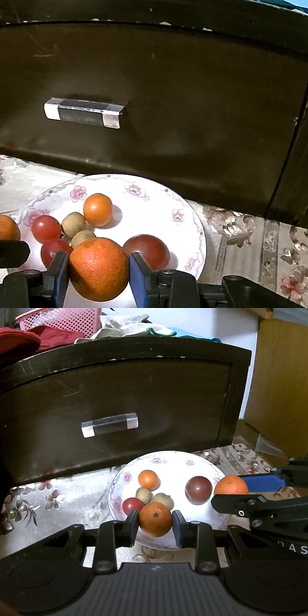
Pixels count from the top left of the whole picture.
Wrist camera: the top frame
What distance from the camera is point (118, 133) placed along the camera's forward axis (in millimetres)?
330

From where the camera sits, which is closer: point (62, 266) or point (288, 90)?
point (62, 266)

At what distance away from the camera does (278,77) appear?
9.92 inches

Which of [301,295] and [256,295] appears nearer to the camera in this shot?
[256,295]

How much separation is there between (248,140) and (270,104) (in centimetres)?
4.4

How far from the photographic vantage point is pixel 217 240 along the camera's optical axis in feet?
0.96

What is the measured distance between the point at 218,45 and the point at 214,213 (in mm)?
174

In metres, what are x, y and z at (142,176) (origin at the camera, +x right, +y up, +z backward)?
(-0.014, -0.027, -0.352)

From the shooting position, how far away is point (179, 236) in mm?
274

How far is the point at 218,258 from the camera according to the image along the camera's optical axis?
10.81 inches

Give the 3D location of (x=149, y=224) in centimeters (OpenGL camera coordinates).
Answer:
(-0.4, -7.1, -29.6)

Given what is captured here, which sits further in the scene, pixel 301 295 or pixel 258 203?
pixel 258 203

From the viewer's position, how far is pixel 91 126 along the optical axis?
1.094 feet

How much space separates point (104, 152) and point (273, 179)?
195 mm

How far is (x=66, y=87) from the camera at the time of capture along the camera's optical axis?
1.029 feet

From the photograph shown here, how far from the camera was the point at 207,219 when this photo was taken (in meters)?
0.31

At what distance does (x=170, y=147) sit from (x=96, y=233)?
0.12m

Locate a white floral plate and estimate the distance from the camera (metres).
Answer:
(183, 213), 0.285 metres
